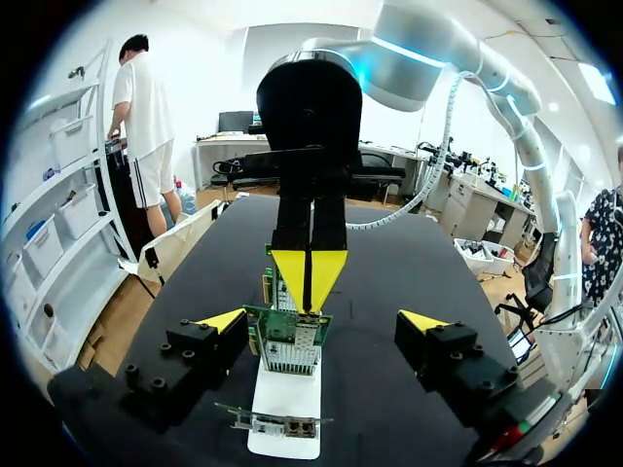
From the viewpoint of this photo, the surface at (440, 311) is 12.8 inches away.
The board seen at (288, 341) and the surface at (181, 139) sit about 105.6 inches from each other.
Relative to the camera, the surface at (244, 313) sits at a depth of 4.0 inches.
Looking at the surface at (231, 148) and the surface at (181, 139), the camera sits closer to the surface at (181, 139).
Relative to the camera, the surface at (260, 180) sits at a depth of 6.0 inches.
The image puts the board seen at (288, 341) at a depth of 6.2 inches.
